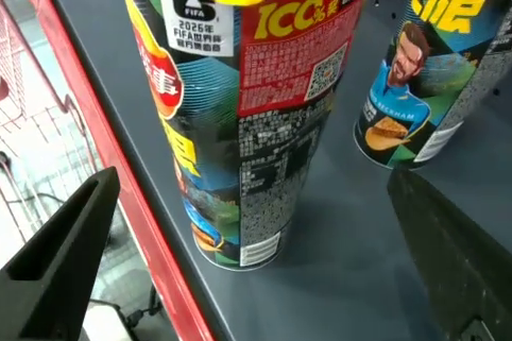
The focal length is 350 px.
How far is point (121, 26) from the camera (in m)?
0.393
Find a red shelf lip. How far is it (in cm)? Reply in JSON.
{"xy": [189, 323], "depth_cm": 23.4}
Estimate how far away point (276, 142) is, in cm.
12.2
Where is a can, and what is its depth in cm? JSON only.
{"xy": [456, 47], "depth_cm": 18.2}
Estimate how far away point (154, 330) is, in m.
1.067
